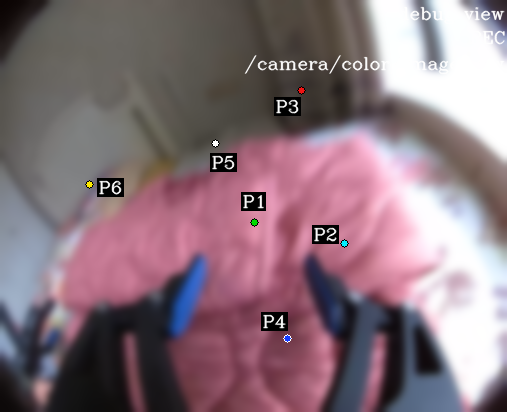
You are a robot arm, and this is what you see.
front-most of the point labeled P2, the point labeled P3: the point labeled P2
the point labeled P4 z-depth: 4.6in
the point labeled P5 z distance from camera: 33.7in
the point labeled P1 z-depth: 7.4in
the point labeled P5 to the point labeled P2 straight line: 32.9in
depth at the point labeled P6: 40.0in
